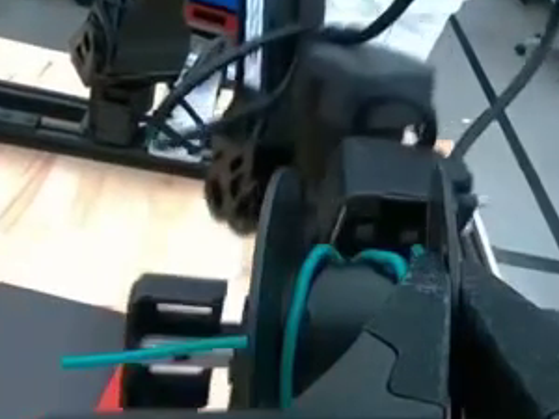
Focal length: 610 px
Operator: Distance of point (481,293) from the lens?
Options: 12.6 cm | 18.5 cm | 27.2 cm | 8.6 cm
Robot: 8.6 cm
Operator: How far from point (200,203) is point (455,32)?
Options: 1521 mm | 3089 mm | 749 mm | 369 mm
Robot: 3089 mm
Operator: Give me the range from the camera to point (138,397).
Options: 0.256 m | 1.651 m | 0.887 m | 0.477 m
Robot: 0.256 m
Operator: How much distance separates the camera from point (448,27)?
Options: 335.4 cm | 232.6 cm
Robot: 335.4 cm
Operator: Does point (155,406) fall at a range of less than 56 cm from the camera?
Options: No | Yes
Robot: Yes
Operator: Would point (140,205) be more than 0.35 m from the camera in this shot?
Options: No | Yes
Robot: Yes
